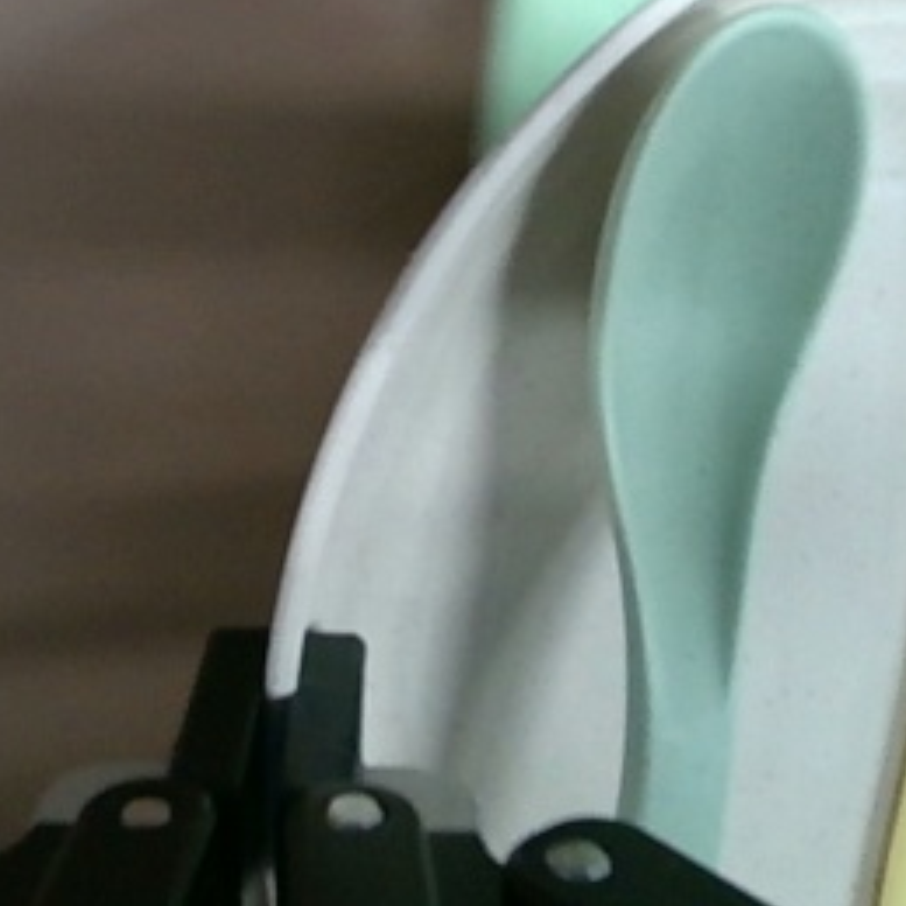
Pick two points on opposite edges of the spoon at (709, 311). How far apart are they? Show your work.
True size ≈ 9.0 cm
Opposite edges: (630, 681), (775, 7)
Apparent size = sqrt((775 - 630)^2 + (681 - 7)^2) = 689 px
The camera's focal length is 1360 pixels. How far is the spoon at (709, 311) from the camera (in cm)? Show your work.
Depth = focal length * true size / apparent size = 1360 * 9.0 / 689 = 17.8 cm
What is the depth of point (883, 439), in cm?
21.6
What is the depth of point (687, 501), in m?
0.176
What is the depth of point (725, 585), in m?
0.180
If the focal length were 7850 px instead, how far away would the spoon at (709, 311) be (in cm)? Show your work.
Depth = focal length * true size / apparent size = 7850 * 9.0 / 689 = 102.5 cm
